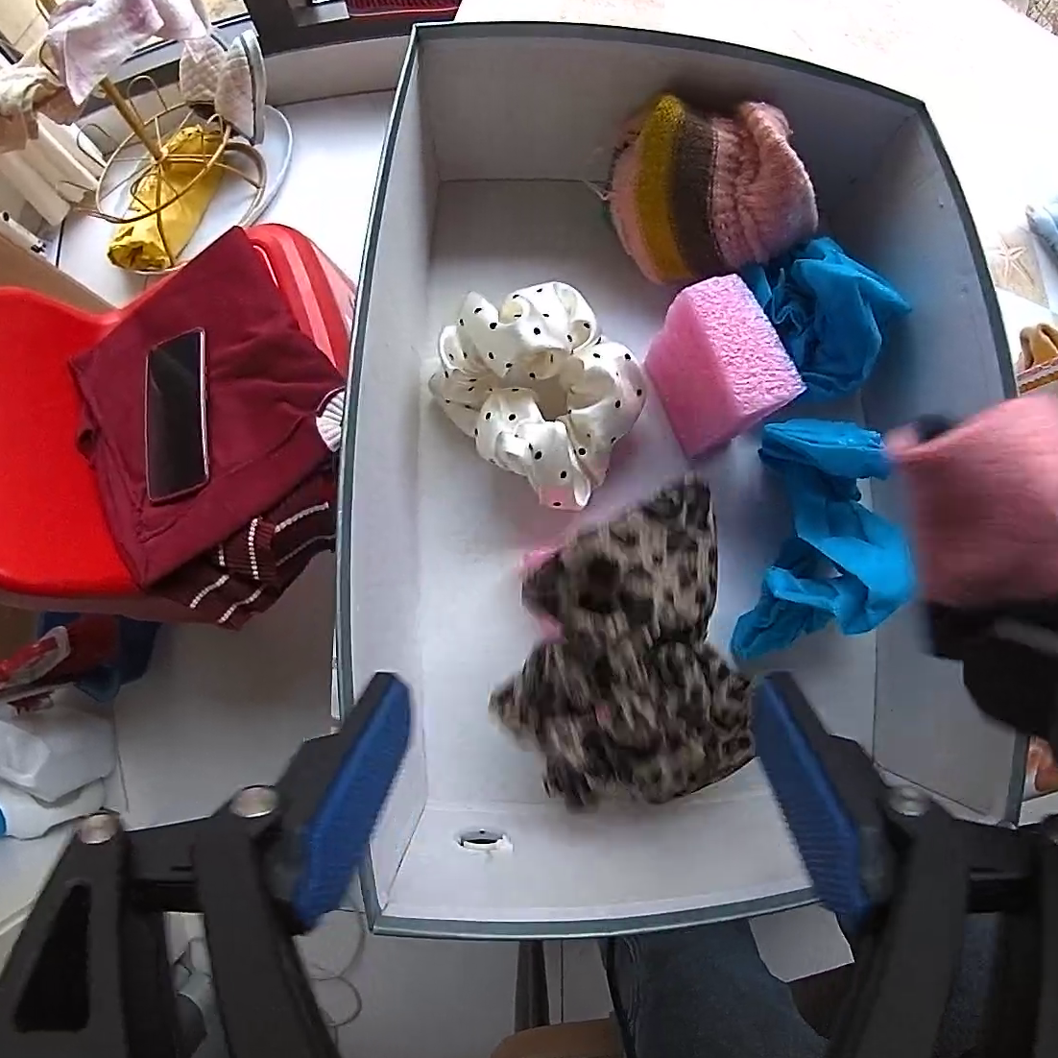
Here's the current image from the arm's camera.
Q: What depth does the camera see the pink sponge at (731,367) at (centimeters)? Return JSON.
A: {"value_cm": 17.3}
Q: Compare the depth of the grey box at (375,357) and the striped knit hat at (711,184). Which is farther? Return JSON.
A: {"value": "striped knit hat"}
Q: The white dotted scrunchie at (539,396) less wide than 10 centimetres? Return JSON.
A: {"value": true}
